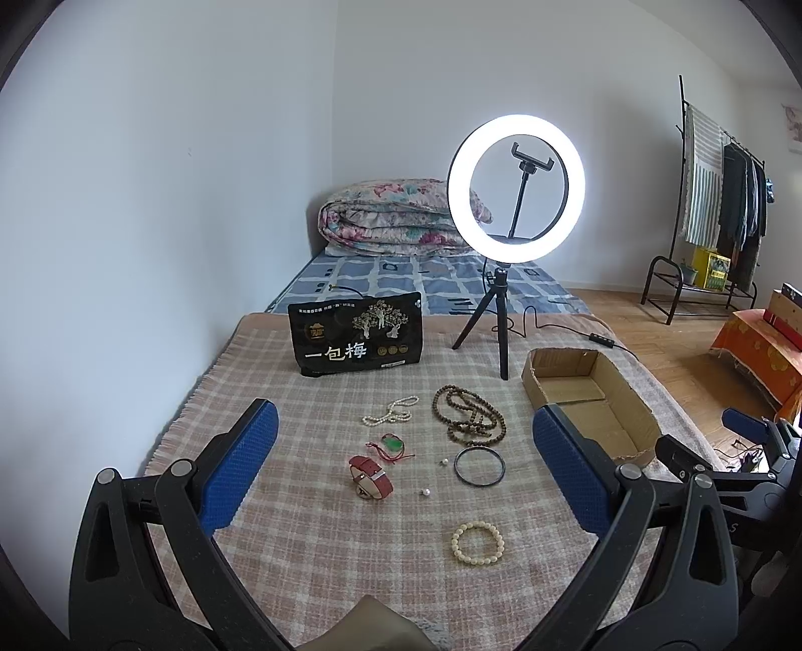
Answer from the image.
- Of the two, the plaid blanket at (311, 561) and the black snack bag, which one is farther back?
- The black snack bag.
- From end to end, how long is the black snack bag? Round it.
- 0.24 m.
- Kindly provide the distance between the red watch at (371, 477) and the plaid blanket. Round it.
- 0.13 m.
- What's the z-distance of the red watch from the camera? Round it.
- 0.32 m.
